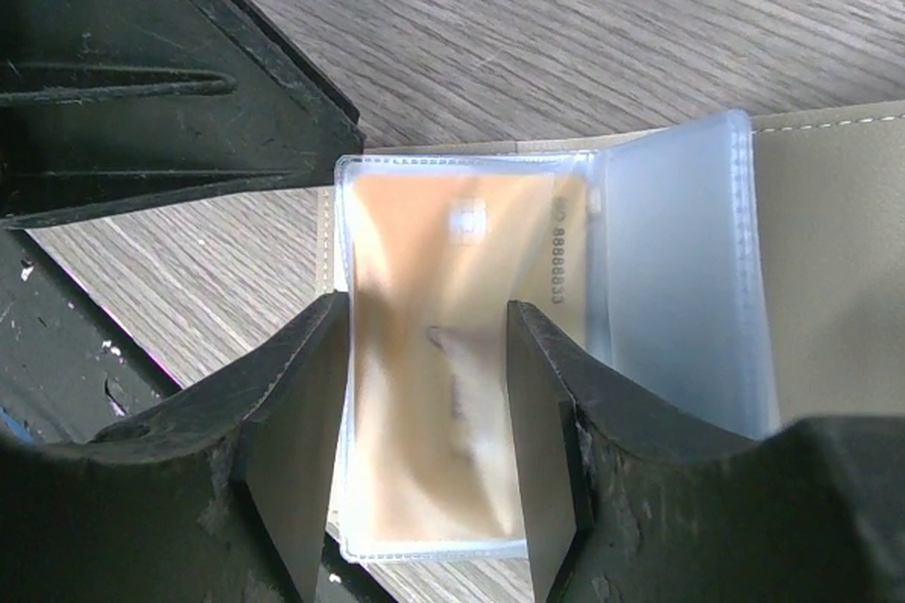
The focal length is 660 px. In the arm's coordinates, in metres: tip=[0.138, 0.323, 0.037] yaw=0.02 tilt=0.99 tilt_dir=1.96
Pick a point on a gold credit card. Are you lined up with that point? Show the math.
Gold credit card: at (469, 242)
Going straight down, the gripper lands at: (425, 314)
Error right in the image: about 0.008 m
Error up in the image: about 0.016 m
Image right, in the arm's axes = (cos(yaw), sin(yaw)) = (cos(0.02), sin(0.02)) = (1.000, 0.020)
Image up, in the arm's axes = (-sin(yaw), cos(yaw)) = (-0.020, 1.000)
Move = error right * image right + error up * image up = 0.008 * (1.000, 0.020) + 0.016 * (-0.020, 1.000) = (0.008, 0.016) m
Target = tip + move = (0.138, 0.323) + (0.008, 0.016) = (0.146, 0.339) m
Length of the move = sqrt(0.008^2 + 0.016^2) = 0.018 m
Lined up (within 0.02 m)? 0.018 < 0.02, so yes
